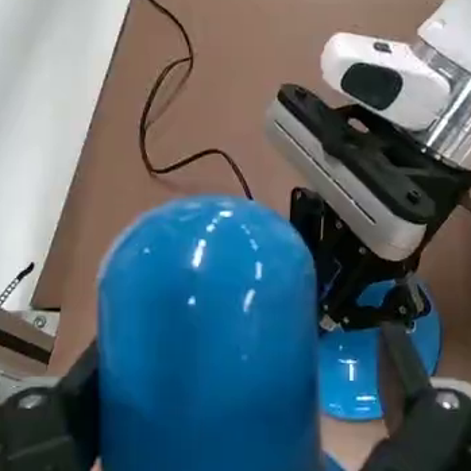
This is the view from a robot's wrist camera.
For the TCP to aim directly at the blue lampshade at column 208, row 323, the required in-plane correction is 0.007 meters to the left and 0.024 meters up.
